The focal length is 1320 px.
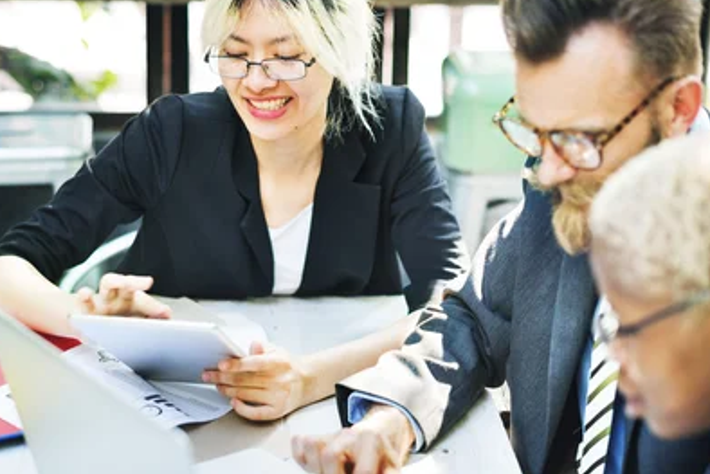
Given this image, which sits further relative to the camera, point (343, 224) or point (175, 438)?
point (343, 224)

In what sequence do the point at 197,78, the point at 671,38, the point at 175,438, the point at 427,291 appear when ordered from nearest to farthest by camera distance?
the point at 175,438
the point at 671,38
the point at 427,291
the point at 197,78

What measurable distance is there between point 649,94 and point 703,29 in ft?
8.30

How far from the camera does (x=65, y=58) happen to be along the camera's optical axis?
3984 millimetres

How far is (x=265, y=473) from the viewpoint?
4.91 ft

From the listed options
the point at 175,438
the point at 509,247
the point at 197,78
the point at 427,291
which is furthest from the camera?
the point at 197,78

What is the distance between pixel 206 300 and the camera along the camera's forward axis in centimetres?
211

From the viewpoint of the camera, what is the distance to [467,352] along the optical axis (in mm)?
1754

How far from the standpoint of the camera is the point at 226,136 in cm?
226

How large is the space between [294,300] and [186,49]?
2036mm

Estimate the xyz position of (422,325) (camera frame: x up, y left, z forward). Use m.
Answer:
(-0.12, -0.09, 1.80)

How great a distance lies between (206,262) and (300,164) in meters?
0.23

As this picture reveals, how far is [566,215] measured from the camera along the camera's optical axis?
1536 mm

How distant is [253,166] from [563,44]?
0.87 metres

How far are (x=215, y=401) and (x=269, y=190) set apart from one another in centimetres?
65

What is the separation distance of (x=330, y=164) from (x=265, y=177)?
0.11 meters

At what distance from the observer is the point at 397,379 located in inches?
64.7

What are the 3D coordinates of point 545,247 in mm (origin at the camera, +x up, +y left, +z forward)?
(-14, -246, 1724)

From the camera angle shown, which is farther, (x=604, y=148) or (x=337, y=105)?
(x=337, y=105)

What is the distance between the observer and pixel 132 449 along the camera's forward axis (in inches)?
43.8

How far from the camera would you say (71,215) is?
2.20 metres

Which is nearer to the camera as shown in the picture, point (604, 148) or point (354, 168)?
point (604, 148)

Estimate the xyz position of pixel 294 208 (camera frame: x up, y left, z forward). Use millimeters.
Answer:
(50, 104, 2259)
